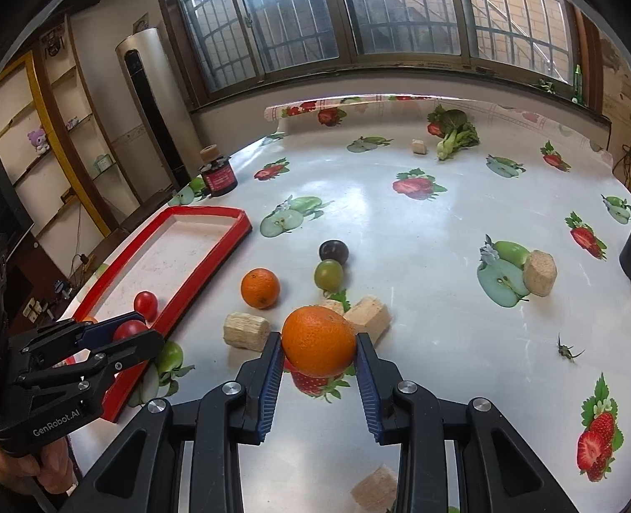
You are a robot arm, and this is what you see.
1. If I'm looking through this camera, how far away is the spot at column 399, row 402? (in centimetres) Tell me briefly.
The spot at column 399, row 402 sits 7.0 cm from the camera.
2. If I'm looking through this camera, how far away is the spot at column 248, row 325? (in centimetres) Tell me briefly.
The spot at column 248, row 325 sits 19.1 cm from the camera.
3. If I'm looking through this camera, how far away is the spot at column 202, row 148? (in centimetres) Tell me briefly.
The spot at column 202, row 148 sits 182.8 cm from the camera.
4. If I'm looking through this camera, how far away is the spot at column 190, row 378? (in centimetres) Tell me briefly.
The spot at column 190, row 378 sits 18.8 cm from the camera.
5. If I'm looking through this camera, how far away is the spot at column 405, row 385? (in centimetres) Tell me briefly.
The spot at column 405, row 385 sits 7.5 cm from the camera.
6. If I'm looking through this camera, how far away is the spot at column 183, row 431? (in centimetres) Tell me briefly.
The spot at column 183, row 431 sits 5.9 cm from the camera.
